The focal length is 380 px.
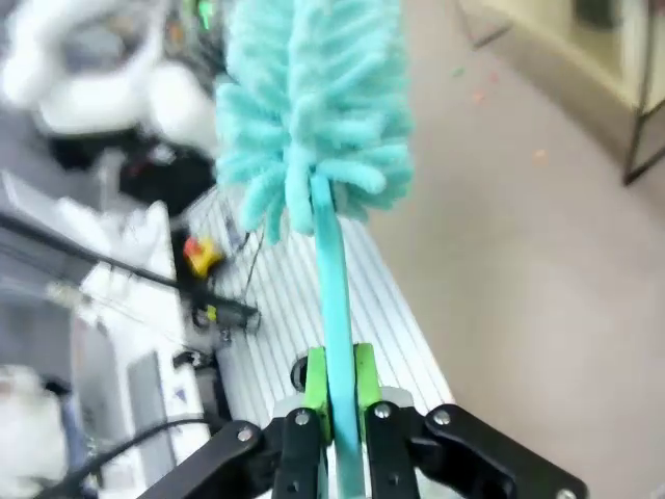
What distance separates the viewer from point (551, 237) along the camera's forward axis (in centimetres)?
46.3

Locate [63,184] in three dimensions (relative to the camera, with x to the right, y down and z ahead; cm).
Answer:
(-265.7, -70.1, 299.1)

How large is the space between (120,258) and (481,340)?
719 millimetres

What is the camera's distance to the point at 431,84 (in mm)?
654

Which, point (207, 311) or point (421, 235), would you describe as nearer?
point (421, 235)

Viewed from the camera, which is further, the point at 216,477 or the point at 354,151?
the point at 354,151

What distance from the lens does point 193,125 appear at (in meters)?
0.691

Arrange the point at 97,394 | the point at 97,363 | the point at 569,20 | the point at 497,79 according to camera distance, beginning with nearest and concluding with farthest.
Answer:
the point at 569,20
the point at 497,79
the point at 97,394
the point at 97,363

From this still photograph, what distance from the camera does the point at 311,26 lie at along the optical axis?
0.378ft

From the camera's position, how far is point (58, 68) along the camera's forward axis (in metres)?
0.540

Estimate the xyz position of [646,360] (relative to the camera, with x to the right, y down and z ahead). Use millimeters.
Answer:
(397, 132, 344)

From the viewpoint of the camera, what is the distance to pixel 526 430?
402 millimetres

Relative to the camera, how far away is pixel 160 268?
93.1cm

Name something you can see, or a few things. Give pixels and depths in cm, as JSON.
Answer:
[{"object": "fluffy teal microfibre duster", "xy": [311, 94], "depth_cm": 11.6}]

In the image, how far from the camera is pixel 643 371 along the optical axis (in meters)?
0.342

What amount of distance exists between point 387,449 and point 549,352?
0.434 metres

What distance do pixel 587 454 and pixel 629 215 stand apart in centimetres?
32.5

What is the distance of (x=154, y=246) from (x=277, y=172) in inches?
38.31
